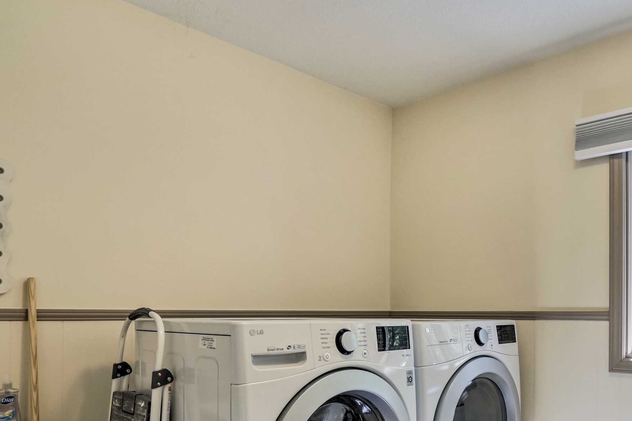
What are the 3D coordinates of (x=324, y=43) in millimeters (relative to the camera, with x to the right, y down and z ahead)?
(67, -700, 2611)

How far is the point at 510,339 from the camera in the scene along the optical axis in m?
2.24

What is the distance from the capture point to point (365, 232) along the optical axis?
308 centimetres

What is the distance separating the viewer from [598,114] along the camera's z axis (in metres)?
2.27

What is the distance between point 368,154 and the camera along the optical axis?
3.15m

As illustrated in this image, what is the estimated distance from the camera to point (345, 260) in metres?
2.96

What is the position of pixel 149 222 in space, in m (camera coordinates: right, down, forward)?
(-0.62, 0.07, 2.35)

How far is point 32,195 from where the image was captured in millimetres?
2132

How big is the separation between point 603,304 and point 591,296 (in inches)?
2.4

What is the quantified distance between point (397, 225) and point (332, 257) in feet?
1.59

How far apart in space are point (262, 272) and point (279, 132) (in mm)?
665

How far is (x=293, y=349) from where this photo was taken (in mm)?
1523

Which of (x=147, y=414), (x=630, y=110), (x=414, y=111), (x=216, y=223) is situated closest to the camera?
(x=147, y=414)

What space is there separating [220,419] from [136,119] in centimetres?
132

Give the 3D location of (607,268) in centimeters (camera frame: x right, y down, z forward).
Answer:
(121, 23, 214)

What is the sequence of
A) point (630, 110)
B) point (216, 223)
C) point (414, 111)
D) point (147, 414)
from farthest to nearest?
point (414, 111)
point (216, 223)
point (630, 110)
point (147, 414)

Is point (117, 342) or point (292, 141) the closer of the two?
point (117, 342)

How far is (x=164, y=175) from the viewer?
2418 mm

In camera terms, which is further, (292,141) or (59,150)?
(292,141)

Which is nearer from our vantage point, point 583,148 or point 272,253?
point 583,148

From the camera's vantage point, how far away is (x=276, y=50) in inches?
107

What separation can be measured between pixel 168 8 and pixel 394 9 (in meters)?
0.87

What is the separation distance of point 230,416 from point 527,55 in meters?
2.04
